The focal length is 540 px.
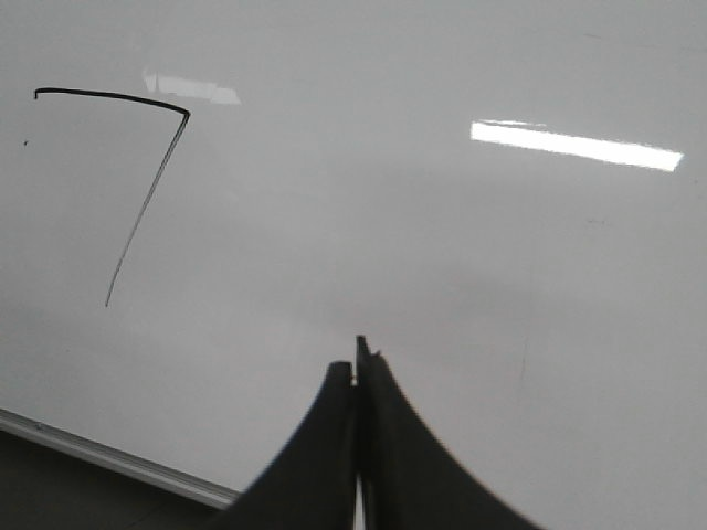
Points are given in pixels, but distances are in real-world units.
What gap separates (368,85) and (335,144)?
0.137ft

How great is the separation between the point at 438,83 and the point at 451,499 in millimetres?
295

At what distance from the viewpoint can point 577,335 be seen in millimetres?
328

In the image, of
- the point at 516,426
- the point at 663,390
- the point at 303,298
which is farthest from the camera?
the point at 303,298

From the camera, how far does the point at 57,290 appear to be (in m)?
0.441

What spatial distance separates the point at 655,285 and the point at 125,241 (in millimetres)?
360

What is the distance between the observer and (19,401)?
0.472 metres

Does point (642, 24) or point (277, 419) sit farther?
point (277, 419)

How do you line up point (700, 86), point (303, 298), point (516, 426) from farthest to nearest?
point (303, 298) → point (516, 426) → point (700, 86)

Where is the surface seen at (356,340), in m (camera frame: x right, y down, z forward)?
(0.004, 0.060, 0.370)

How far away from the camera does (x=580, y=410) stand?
0.334 m

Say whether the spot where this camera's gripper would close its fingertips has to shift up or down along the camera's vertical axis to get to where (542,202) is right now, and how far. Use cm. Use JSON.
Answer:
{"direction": "up", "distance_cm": 6.1}

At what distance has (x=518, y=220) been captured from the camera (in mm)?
326

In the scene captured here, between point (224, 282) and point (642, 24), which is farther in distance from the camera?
point (224, 282)

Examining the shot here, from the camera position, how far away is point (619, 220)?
12.21 inches

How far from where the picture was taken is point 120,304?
0.426m

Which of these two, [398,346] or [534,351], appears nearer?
[534,351]

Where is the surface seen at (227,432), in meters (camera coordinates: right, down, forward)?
(-0.093, 0.137, 0.415)

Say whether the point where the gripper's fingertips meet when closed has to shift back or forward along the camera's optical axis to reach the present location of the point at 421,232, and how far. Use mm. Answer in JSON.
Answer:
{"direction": "forward", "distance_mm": 228}

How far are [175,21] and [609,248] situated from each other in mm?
316

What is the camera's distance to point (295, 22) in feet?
1.143

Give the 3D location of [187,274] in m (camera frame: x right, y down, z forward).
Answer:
(-0.120, 0.016, 0.403)

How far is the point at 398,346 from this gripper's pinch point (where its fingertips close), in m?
0.249

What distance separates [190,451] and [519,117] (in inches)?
13.46

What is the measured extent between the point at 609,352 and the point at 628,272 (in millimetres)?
49

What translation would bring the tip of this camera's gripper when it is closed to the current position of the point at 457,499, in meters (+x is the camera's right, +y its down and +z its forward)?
(0.010, -0.002, -0.050)

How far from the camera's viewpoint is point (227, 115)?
1.225ft
